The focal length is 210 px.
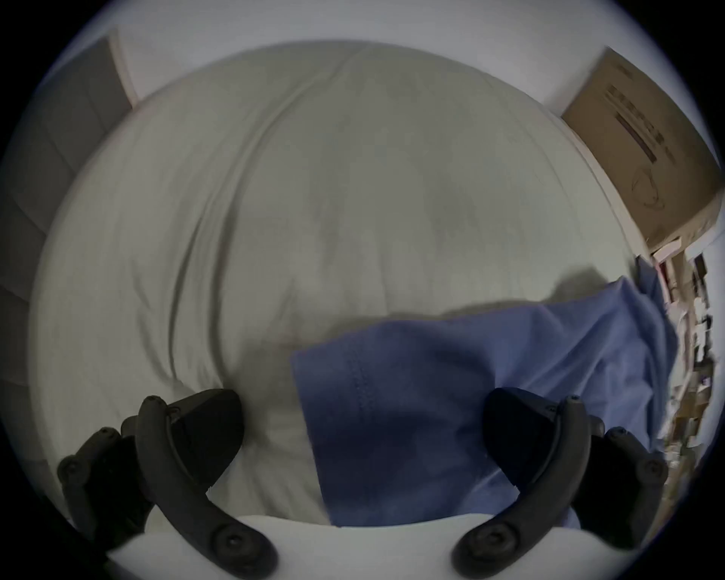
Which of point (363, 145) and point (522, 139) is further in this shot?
point (522, 139)

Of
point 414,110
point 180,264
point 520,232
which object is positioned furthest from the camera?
point 414,110

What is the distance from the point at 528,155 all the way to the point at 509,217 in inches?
4.08

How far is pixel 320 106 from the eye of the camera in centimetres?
10.9

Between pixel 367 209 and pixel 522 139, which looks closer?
pixel 367 209

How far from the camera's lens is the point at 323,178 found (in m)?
0.090

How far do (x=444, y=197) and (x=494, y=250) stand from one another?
0.116ft

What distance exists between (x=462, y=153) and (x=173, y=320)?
17.9 cm

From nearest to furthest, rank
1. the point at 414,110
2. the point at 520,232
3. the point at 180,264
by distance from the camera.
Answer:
the point at 180,264 < the point at 520,232 < the point at 414,110

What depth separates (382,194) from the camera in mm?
90

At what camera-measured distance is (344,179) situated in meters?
0.091

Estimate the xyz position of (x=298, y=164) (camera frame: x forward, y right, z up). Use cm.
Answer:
(9.1, -3.2, 6.2)

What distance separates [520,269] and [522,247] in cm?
1.4

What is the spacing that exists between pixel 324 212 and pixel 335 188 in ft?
0.046

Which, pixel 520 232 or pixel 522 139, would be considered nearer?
pixel 520 232

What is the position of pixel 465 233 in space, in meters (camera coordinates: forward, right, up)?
(0.091, 0.048, 0.027)

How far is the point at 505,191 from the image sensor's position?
10.2cm

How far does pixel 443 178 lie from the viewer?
0.097 metres

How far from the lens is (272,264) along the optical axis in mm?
77

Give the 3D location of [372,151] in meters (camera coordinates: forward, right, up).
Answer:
(0.098, 0.005, 0.074)

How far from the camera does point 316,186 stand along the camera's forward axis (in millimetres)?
88

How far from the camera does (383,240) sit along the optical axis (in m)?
0.084
